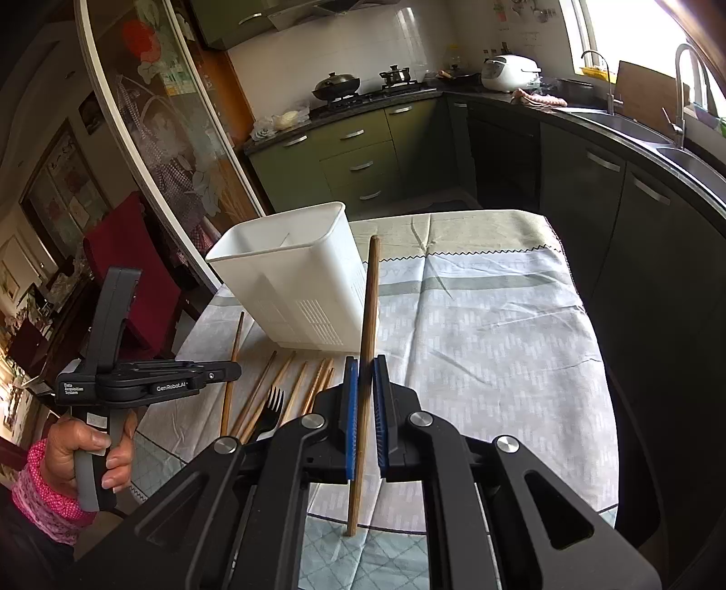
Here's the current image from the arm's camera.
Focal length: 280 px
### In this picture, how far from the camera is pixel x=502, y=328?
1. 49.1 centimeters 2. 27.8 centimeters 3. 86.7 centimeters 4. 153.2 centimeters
2.

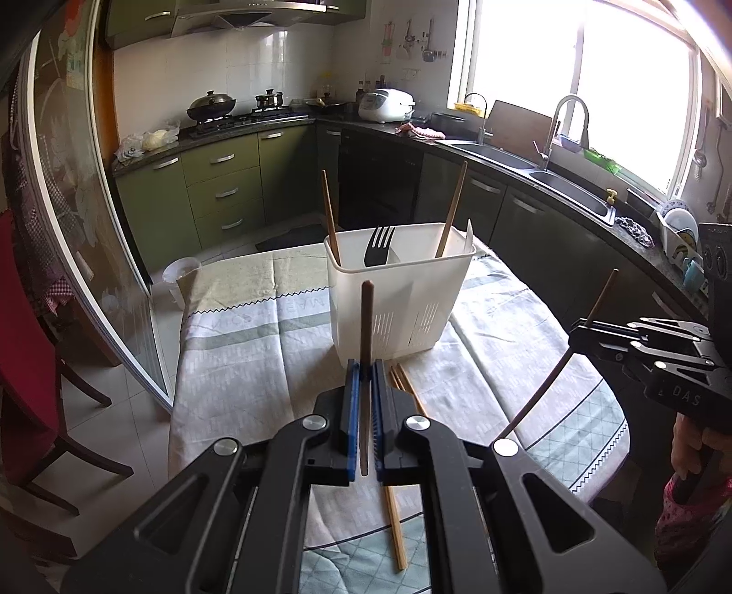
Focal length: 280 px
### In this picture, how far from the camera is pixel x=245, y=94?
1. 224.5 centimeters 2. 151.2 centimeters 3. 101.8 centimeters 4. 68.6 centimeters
2.

